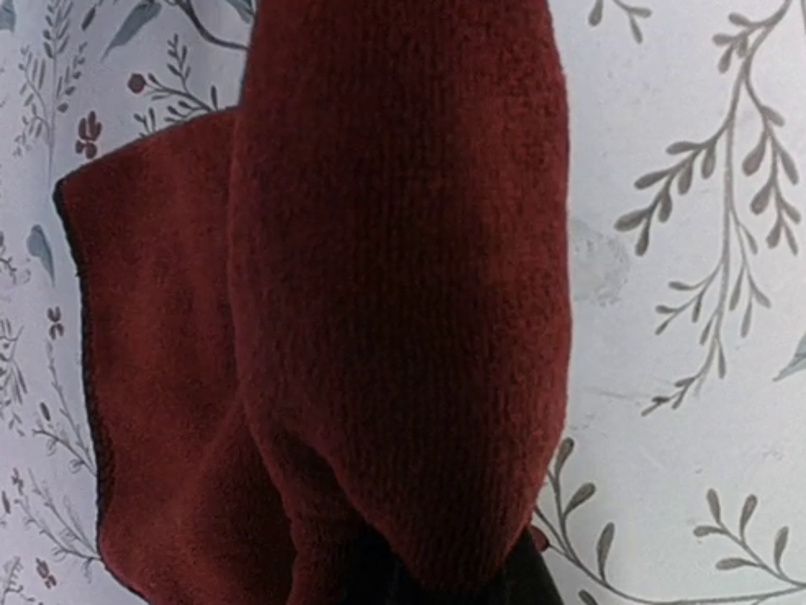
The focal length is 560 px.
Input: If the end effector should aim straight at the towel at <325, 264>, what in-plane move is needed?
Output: 15 mm to the left, 55 mm up
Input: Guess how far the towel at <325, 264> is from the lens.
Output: 66 mm
